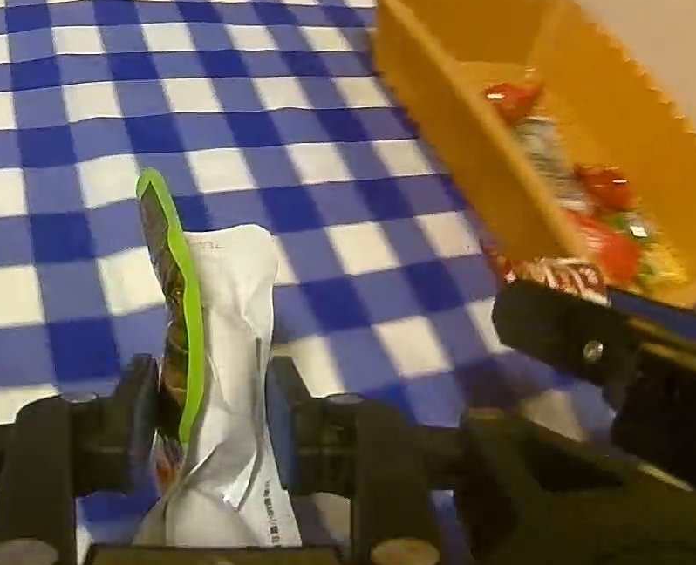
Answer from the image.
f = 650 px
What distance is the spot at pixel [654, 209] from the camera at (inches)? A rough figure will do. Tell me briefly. Depth: 17 inches.
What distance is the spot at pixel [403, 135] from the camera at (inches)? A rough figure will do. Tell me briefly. Depth: 15 inches.
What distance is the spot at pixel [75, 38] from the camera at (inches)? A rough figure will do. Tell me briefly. Depth: 13 inches.
